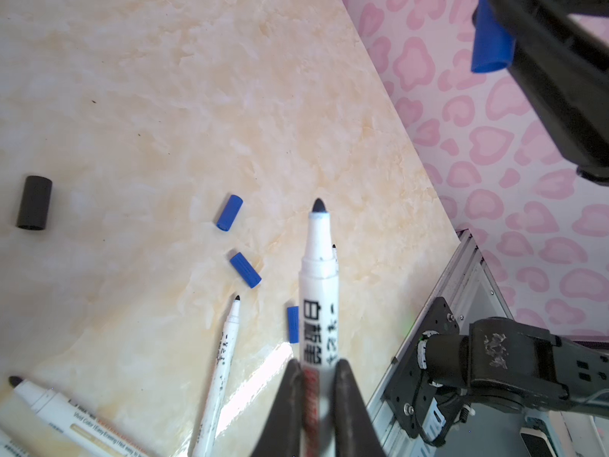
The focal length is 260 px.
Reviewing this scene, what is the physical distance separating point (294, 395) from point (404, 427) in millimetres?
335

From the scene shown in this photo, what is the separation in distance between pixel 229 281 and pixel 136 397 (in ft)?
0.342

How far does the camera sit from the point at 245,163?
0.968ft

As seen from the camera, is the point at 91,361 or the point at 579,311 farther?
the point at 579,311

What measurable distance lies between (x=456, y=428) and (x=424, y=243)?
0.268 m

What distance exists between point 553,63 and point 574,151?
1.67 inches

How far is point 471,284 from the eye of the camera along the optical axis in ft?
1.665

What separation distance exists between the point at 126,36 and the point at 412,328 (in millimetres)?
481

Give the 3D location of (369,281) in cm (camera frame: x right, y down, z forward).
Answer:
(9.2, 7.0, 35.8)

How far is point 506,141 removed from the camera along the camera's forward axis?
1.513ft

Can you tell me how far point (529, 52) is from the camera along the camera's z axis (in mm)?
89

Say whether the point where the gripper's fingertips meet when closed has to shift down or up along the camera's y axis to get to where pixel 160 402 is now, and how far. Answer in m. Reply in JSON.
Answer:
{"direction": "down", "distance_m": 0.076}

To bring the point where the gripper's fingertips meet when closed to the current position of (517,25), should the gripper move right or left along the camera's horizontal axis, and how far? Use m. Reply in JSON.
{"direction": "right", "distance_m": 0.071}

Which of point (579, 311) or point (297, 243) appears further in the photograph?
point (579, 311)

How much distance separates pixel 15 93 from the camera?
20.3 centimetres

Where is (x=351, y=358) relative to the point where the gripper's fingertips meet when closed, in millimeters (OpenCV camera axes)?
(54, 98, 216)

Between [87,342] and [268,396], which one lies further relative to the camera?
[268,396]

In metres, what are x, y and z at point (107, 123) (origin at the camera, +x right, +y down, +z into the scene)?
(-0.171, -0.086, 0.231)

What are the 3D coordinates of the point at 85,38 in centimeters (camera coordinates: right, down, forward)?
(-19.6, -16.0, 23.8)

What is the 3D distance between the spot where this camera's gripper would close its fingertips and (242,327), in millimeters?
173

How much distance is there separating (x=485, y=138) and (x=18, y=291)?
25.75 inches

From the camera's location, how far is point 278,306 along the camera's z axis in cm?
27.5

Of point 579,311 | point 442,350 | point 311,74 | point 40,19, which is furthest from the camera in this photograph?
point 579,311

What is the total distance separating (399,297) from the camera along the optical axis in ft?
1.262

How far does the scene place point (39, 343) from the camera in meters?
0.179

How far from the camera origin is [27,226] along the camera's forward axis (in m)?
0.183

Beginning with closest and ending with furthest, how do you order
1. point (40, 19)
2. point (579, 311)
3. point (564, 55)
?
point (564, 55)
point (40, 19)
point (579, 311)
